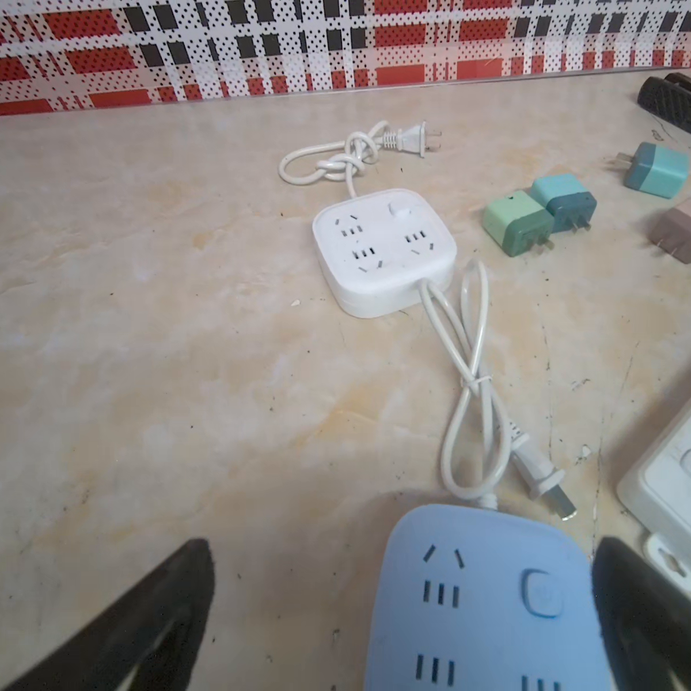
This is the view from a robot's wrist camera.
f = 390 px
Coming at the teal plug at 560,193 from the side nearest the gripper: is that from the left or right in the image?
left

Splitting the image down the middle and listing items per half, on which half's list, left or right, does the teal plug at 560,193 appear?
right

